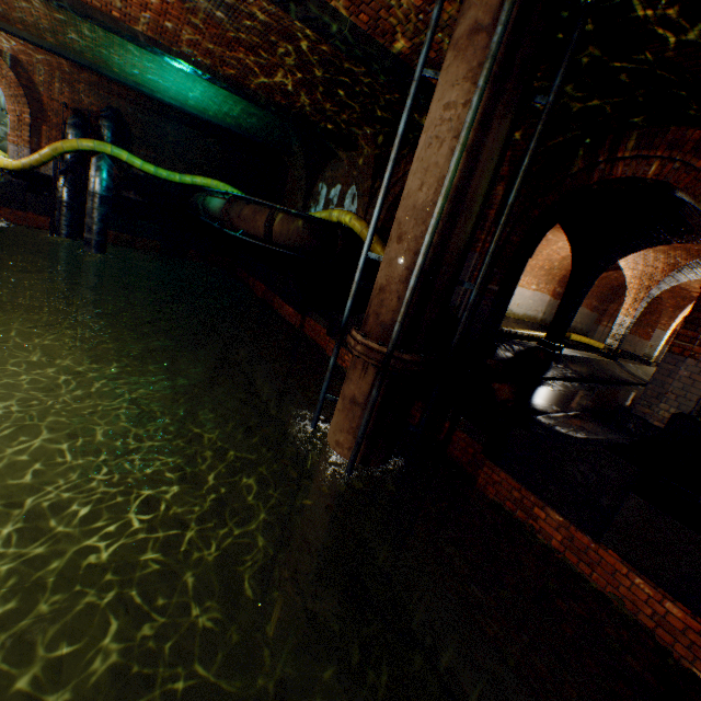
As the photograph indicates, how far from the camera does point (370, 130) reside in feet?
31.2

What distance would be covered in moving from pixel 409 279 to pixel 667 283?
14.9m

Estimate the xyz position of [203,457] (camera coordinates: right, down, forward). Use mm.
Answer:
(-4147, 3006, 9867)

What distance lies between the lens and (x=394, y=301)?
4.29 metres

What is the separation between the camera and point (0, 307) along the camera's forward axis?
13.6 metres

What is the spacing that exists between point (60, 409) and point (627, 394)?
17.0 m

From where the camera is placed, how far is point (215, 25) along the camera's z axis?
22.3ft

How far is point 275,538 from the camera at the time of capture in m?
7.84

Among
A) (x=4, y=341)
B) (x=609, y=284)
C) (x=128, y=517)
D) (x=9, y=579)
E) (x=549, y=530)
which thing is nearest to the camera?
(x=549, y=530)

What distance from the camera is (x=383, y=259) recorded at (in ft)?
14.7

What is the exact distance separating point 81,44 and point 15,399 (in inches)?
403

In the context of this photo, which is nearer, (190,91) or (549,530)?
(549,530)

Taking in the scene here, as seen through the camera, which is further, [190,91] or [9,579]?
[190,91]

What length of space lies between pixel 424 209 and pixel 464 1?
84.6 inches

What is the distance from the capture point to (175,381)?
43.9 feet

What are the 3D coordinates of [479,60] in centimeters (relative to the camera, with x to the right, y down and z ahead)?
(131, -295, 357)

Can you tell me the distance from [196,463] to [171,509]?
1.62 meters

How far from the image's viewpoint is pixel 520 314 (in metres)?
18.9

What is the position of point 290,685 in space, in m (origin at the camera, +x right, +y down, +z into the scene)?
(-0.94, 5.28, 5.53)

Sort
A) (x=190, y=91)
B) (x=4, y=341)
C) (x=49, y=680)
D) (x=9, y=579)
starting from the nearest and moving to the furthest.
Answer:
(x=49, y=680) < (x=9, y=579) < (x=190, y=91) < (x=4, y=341)

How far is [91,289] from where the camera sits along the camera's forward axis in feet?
40.9

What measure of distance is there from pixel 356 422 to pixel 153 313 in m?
15.3

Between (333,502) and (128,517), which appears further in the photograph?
(128,517)
